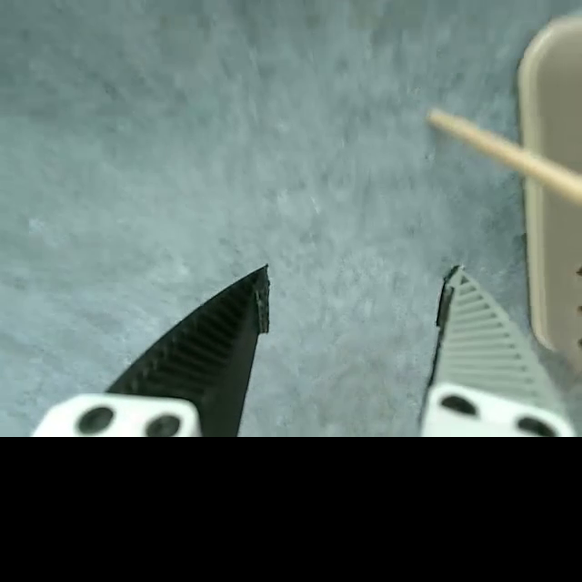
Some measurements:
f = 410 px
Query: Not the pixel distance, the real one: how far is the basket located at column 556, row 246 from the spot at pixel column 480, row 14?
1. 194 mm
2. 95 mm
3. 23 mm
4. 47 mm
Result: 2
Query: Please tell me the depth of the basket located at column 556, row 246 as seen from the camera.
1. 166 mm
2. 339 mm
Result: 1
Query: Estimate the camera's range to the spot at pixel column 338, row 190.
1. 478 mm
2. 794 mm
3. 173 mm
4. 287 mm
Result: 3
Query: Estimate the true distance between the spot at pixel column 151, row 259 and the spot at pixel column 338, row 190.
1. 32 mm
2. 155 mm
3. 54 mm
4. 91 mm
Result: 4
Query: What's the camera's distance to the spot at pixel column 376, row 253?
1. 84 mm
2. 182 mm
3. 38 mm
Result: 2
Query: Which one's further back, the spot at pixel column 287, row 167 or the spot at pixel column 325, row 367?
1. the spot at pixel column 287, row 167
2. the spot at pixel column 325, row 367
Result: 2
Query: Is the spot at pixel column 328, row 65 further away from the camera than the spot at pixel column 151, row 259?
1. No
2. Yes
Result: 1
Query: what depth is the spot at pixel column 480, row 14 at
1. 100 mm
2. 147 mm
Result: 2
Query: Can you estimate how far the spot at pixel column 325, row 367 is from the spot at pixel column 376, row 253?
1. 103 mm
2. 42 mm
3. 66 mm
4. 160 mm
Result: 3
